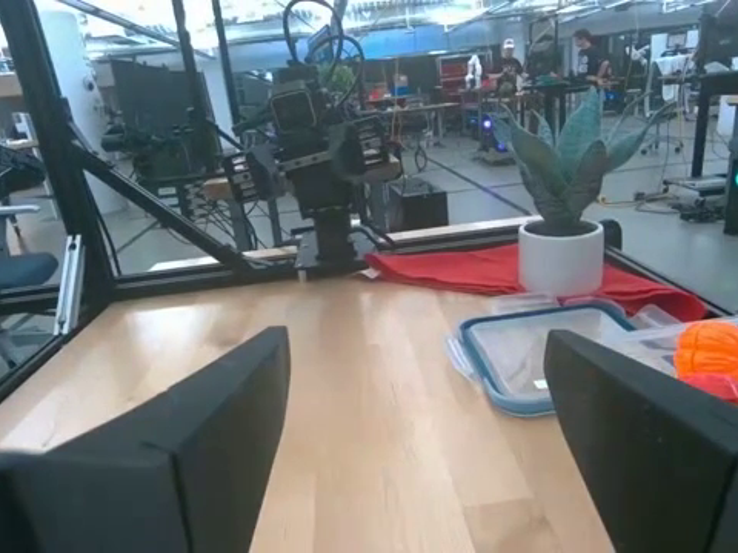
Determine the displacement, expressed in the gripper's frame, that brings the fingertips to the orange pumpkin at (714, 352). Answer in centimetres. right: 20.2 centimetres, down: 10.0 centimetres and forward: 18.1 centimetres
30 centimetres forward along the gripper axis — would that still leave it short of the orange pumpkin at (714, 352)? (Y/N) N
